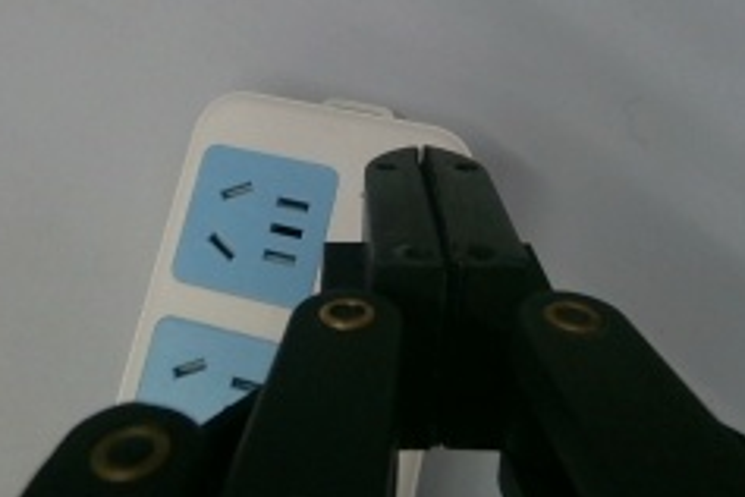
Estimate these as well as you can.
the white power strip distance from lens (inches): 6.4
